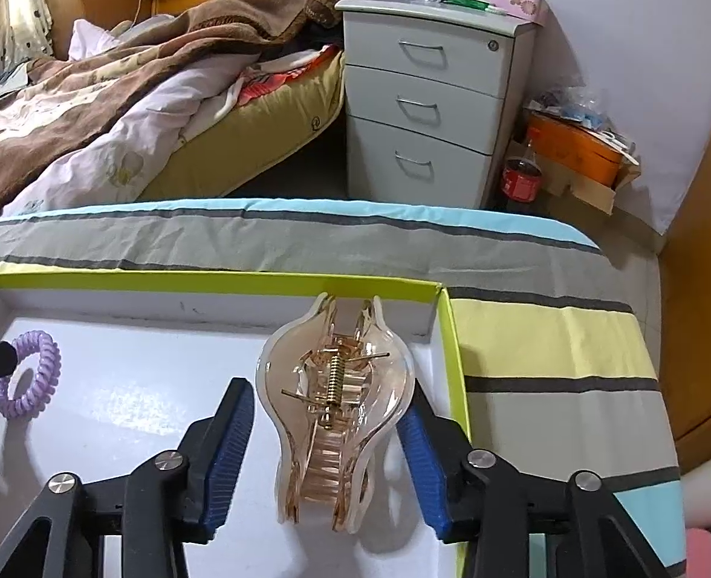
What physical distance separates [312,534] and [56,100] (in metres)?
1.231

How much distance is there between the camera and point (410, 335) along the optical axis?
0.534ft

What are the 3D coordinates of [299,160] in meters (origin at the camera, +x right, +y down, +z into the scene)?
(-0.158, -0.376, 1.036)

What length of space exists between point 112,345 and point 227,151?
61.0cm

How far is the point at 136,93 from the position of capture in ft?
1.716

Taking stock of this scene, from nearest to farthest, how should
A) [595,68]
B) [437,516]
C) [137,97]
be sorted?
[437,516], [137,97], [595,68]

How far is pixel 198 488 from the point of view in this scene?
65 millimetres

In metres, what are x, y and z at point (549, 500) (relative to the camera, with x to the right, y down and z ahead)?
(0.045, 0.047, 0.066)

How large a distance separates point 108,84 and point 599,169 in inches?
52.73

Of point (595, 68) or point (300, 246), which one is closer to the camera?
point (300, 246)

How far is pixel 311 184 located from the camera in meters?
1.069

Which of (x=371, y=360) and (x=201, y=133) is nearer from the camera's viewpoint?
(x=371, y=360)

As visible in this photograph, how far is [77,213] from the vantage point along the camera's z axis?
23.9cm

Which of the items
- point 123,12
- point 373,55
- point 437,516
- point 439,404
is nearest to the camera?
point 437,516

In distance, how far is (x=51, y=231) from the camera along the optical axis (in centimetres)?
22.3

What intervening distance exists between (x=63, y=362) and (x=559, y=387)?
0.821 feet

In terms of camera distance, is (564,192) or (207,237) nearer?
(207,237)

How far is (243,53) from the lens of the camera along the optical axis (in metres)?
0.691

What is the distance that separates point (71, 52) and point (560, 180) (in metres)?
2.133

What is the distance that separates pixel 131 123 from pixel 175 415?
0.535m

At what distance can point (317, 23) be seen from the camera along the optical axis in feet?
2.522

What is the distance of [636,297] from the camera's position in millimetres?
863

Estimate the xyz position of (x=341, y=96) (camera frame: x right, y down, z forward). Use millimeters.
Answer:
(-27, -477, 837)
